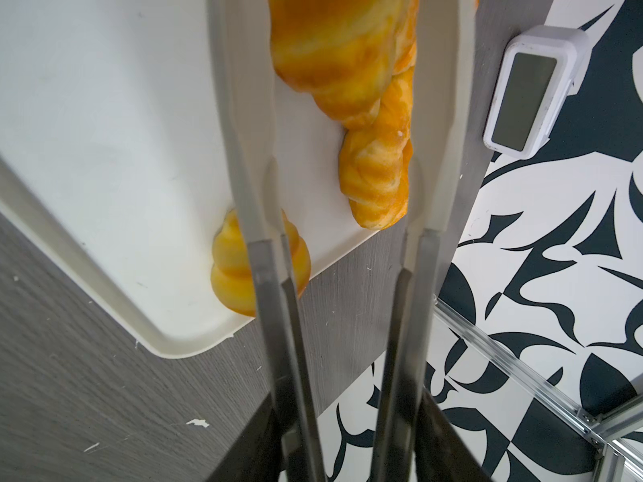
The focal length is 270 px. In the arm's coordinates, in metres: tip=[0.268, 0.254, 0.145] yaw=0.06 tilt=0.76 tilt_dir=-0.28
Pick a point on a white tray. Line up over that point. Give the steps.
White tray: at (107, 179)
Going straight down, the gripper lands at: (201, 221)
Offset right in the image ≈ -0.032 m
Offset up in the image ≈ 0.039 m
Image right, in the arm's axes = (cos(yaw), sin(yaw)) = (cos(0.06), sin(0.06)) = (0.998, 0.060)
Image up, in the arm's axes = (-sin(yaw), cos(yaw)) = (-0.060, 0.998)
Move = offset right × image right + offset up × image up = -0.032 × (0.998, 0.060) + 0.039 × (-0.060, 0.998) = (-0.034, 0.037) m
Goal = tip + move = (0.268, 0.254) + (-0.034, 0.037) = (0.234, 0.291) m
Distance to move = √((-0.034)² + 0.037²) = 0.050 m
Lined up to begin with (within 0.02 m)? 0.050 ≥ 0.02, so no
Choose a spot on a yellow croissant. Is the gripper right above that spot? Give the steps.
Yellow croissant: at (231, 282)
Going straight down, the gripper lands at: (201, 221)
Offset right in the image ≈ -0.002 m
Offset up in the image ≈ -0.028 m
Image right, in the arm's axes = (cos(yaw), sin(yaw)) = (cos(0.06), sin(0.06)) = (0.998, 0.060)
Image up, in the arm's axes = (-sin(yaw), cos(yaw)) = (-0.060, 0.998)
Move = offset right × image right + offset up × image up = -0.002 × (0.998, 0.060) + (-0.028) × (-0.060, 0.998) = (0.000, -0.028) m
Goal = tip + move = (0.268, 0.254) + (0.000, -0.028) = (0.268, 0.226) m
Distance to move = √(0.000² + (-0.028)²) = 0.028 m
Lined up (within 0.02 m)? 0.028 ≥ 0.02, so no
